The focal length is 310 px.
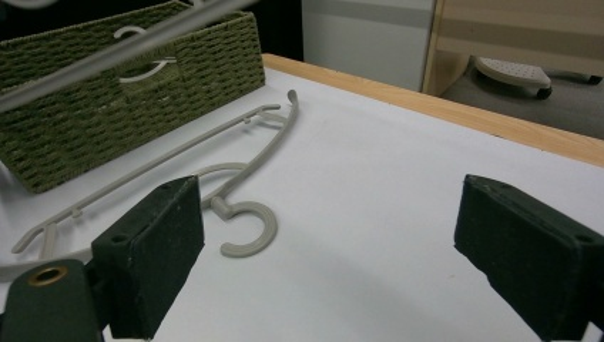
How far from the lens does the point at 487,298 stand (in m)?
0.23

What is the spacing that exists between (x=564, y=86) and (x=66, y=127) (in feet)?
6.93

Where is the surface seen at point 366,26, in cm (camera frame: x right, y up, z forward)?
(31.3, 69.2, 147.9)

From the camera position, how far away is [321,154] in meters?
0.39

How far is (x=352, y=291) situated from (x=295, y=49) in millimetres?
1510

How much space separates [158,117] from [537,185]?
0.47m

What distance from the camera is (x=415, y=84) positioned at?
4.908ft

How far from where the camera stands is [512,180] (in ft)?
1.07

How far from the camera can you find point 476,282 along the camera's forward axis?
0.24 meters

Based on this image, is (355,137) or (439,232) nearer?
(439,232)

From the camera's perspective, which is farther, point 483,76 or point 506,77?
point 483,76

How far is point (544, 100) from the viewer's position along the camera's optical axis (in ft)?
5.01

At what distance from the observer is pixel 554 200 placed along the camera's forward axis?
0.30 meters

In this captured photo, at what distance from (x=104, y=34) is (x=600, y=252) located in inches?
27.81

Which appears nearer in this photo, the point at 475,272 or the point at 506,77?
the point at 475,272

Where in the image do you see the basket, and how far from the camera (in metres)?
[107,91], 0.382 metres

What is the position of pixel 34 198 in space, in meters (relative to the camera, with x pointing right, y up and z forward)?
(-0.318, -0.034, 0.367)

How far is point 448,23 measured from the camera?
1286 mm
